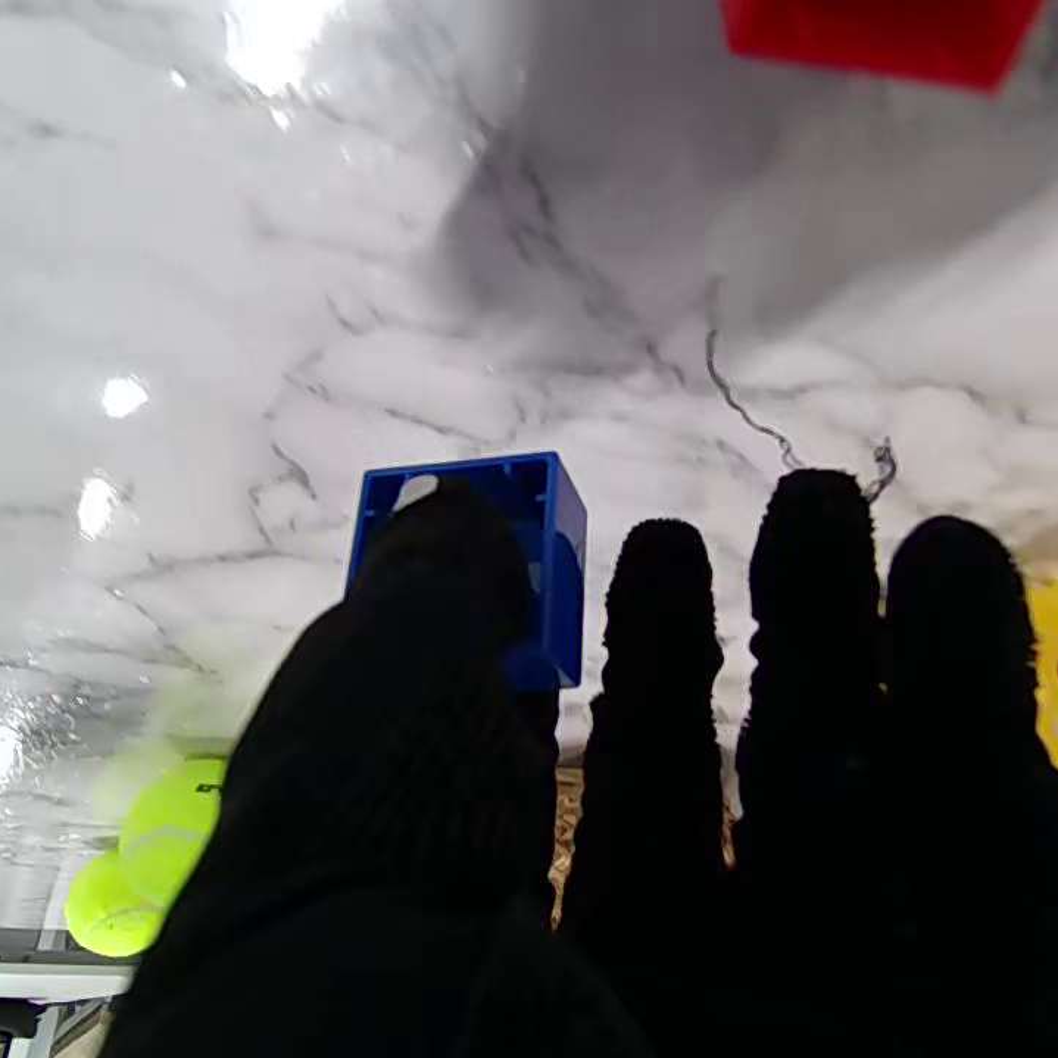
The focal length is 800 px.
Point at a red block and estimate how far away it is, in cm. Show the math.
Position in the image: (935, 46)
Opposite edges: (730, 46), (1019, 46)
Size in pixels = 1019 - 730 = 289 px
Physical size: about 3.1 cm
Depth = focal length * physical size / size in pixels = 800 * 3.1 / 289 = 8.6 cm
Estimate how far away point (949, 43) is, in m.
0.087
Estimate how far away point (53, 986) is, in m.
1.498
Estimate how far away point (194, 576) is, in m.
0.221
